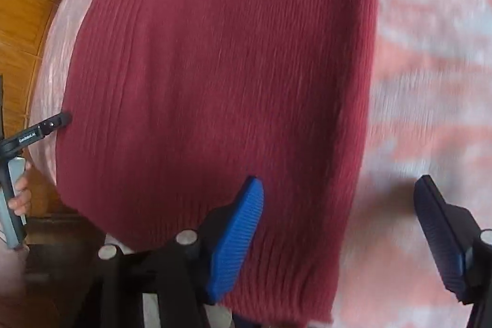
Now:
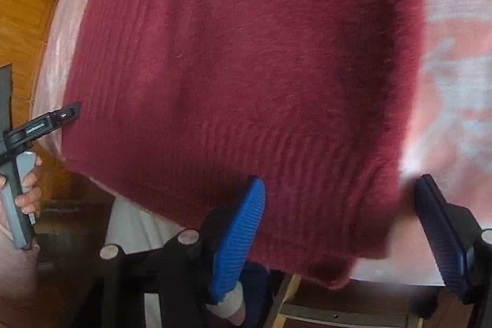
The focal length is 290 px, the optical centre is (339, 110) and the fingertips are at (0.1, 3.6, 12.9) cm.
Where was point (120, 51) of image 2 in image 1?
[106, 103]
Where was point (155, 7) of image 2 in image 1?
[136, 65]
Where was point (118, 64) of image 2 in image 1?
[104, 117]
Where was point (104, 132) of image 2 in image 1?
[94, 182]
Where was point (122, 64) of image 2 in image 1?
[108, 118]
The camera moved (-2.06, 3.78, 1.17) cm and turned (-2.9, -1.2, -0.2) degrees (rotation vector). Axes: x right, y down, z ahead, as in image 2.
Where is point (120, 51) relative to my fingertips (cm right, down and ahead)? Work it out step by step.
Match in image 1: (106, 103)
Lens distortion: too large to triangulate
Depth: about 22.1 cm
Right of the camera: about -21.5 cm
Down from the camera: about -5.8 cm
From the fingertips = (right, down, depth) - fingertips = (-21.5, -5.8, 22.1) - (0.1, 3.6, 12.9) = (-21.6, -9.4, 9.2) cm
Between the fingers? no
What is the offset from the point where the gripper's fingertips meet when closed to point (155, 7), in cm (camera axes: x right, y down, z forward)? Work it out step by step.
Match in image 1: (136, 65)
Lens distortion: too large to triangulate
Depth: about 20.8 cm
Right of the camera: about -16.3 cm
Down from the camera: about -9.1 cm
From the fingertips = (right, down, depth) - fingertips = (-16.3, -9.1, 20.8) - (0.1, 3.6, 12.9) = (-16.4, -12.7, 7.9) cm
Between the fingers? no
